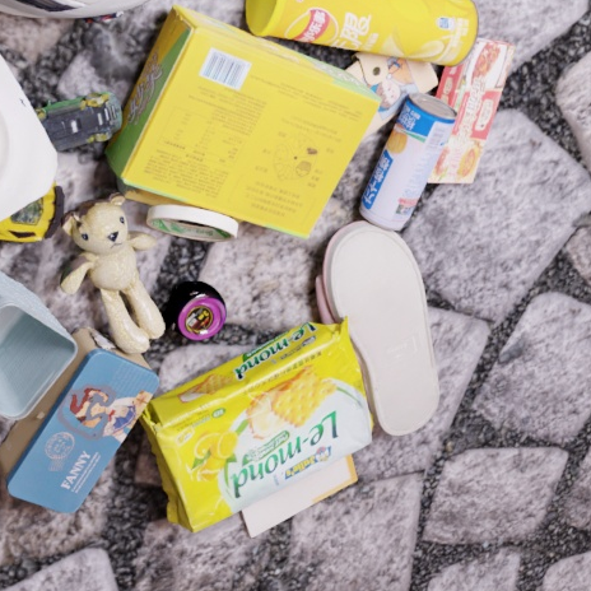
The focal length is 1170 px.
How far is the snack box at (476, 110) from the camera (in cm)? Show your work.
Endpoints: (486, 38), (438, 184)
Physical size ≈ 15.8 cm
Apparent size = √((486 − 438)² + (184 − 38)²) = 154 px
Depth = focal length × physical size / apparent size = 1170 × 15.8 / 154 = 120.0 cm
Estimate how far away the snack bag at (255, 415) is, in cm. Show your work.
Endpoints: (162, 487), (365, 385)
Physical size ≈ 23.4 cm
Apparent size = √((365 − 162)² + (487 − 385)²) = 227 px
Depth = focal length × physical size / apparent size = 1170 × 23.4 / 227 = 120.6 cm
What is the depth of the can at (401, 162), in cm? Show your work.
Endpoints: (436, 98), (377, 226)
Physical size ≈ 14.2 cm
Apparent size = √((436 − 377)² + (226 − 98)²) = 141 px
Depth = focal length × physical size / apparent size = 1170 × 14.2 / 141 = 117.8 cm
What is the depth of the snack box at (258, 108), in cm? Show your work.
Endpoints: (131, 88), (344, 173)
Physical size ≈ 21.0 cm
Apparent size = √((344 − 131)² + (173 − 88)²) = 229 px
Depth = focal length × physical size / apparent size = 1170 × 21.0 / 229 = 107.3 cm
